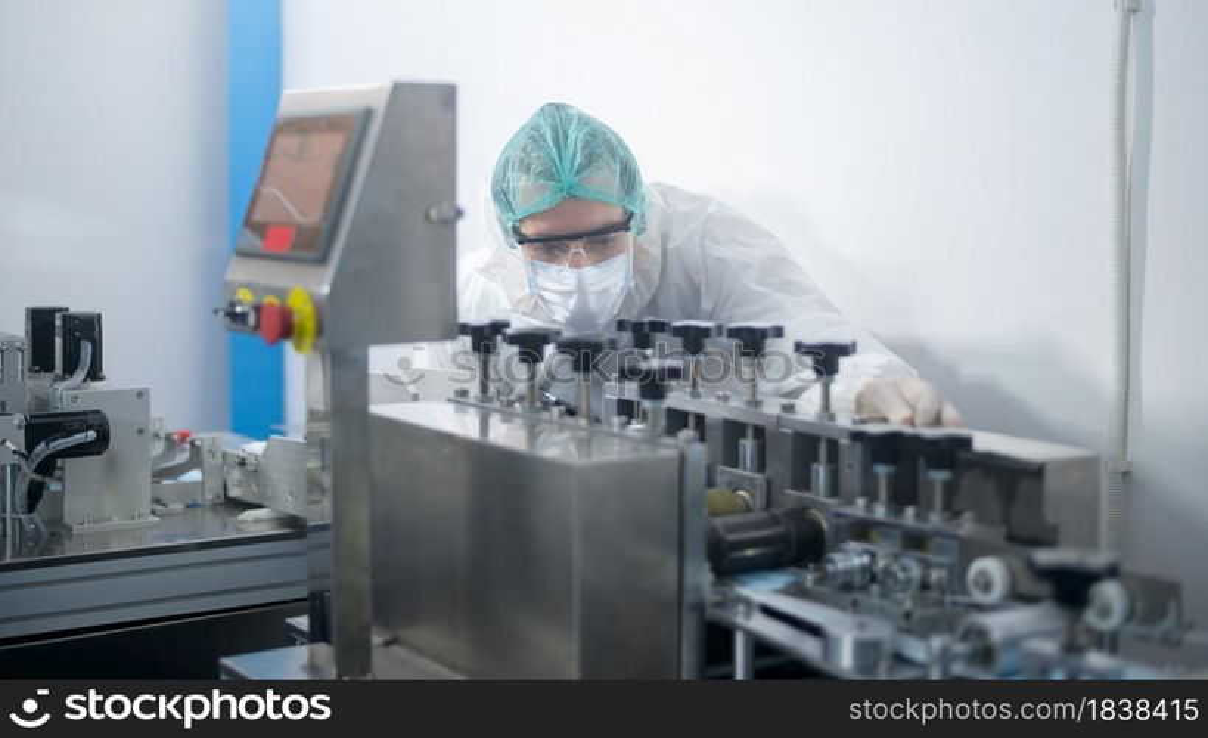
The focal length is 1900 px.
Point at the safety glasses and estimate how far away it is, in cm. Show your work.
Location: (577, 245)
Endpoints: (521, 251), (632, 239)
Span in the image = √((632 − 521)² + (251 − 239)²) = 112 px
Physical span ≈ 15.3 cm
Distance = focal length × physical span ÷ span in the image = 1900 × 15.3 ÷ 112 = 259.6 cm
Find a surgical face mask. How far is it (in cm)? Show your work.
Location: (581, 290)
Endpoints: (530, 291), (632, 285)
Span in the image = √((632 − 530)² + (291 − 285)²) = 102 px
Physical span ≈ 14.2 cm
Distance = focal length × physical span ÷ span in the image = 1900 × 14.2 ÷ 102 = 264.5 cm
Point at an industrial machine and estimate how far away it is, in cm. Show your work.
Location: (627, 476)
Endpoints: (221, 313), (1180, 675)
Span in the image = √((1180 − 221)² + (675 − 313)²) = 1025 px
Physical span ≈ 99.7 cm
Distance = focal length × physical span ÷ span in the image = 1900 × 99.7 ÷ 1025 = 184.8 cm
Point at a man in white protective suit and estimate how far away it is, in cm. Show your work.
Location: (657, 263)
Endpoints: (493, 188), (957, 418)
Span in the image = √((957 − 493)² + (418 − 188)²) = 518 px
Physical span ≈ 72.2 cm
Distance = focal length × physical span ÷ span in the image = 1900 × 72.2 ÷ 518 = 264.8 cm
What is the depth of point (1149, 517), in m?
2.38
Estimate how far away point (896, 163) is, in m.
2.71
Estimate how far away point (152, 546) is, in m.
2.46
